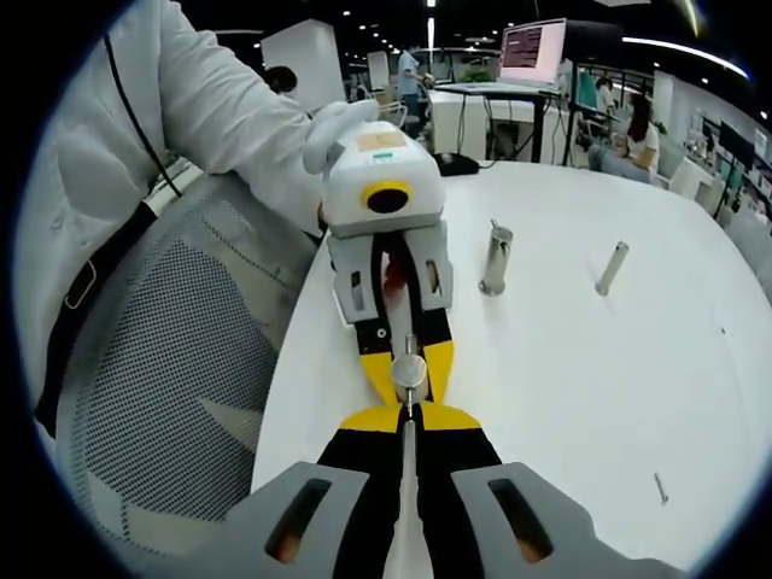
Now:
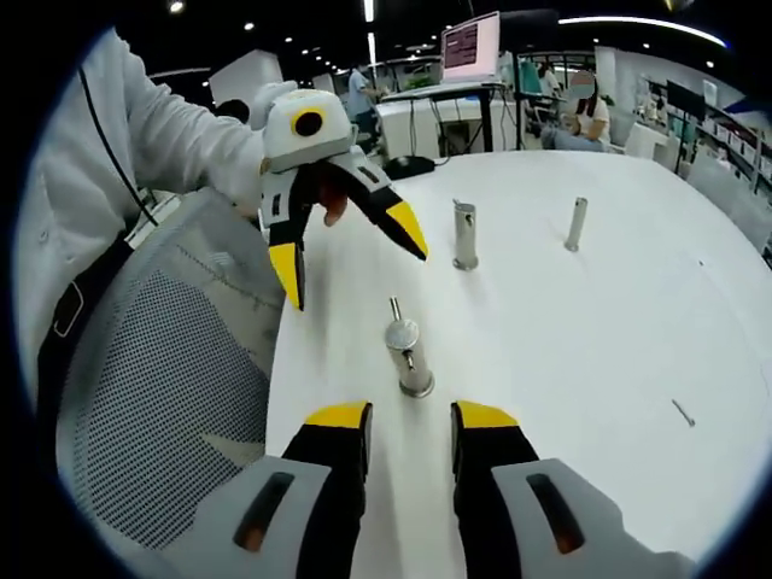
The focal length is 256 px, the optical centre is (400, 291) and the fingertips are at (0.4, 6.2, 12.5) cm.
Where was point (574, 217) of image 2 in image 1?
[611, 261]
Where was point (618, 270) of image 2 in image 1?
[642, 326]
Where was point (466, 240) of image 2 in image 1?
[496, 265]
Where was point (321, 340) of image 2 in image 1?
[333, 335]
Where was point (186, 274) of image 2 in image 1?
[206, 244]
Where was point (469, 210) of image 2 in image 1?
[506, 237]
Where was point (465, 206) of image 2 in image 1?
[502, 232]
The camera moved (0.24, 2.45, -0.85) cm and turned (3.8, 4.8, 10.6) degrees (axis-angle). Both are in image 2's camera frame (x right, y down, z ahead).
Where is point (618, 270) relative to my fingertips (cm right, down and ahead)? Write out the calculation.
Match in image 1: (642, 326)
Lens distortion: too large to triangulate
Depth by eye: about 20.8 cm
Right of the camera: about 24.4 cm
Down from the camera: about -2.4 cm
Offset = (right, down, depth) - fingertips = (24.4, -2.4, 20.8) - (0.4, 6.2, 12.5) = (24.0, -8.6, 8.3) cm
If I closed now, would that point be between the fingertips? no
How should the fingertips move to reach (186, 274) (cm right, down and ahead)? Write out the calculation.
Match in image 1: (206, 244)
Lens distortion: too large to triangulate
Depth by eye: about 19.2 cm
Right of the camera: about -21.8 cm
Down from the camera: about -1.8 cm
Offset = (right, down, depth) - fingertips = (-21.8, -1.8, 19.2) - (0.4, 6.2, 12.5) = (-22.2, -8.0, 6.7) cm
If I closed now, would that point be between the fingertips? no
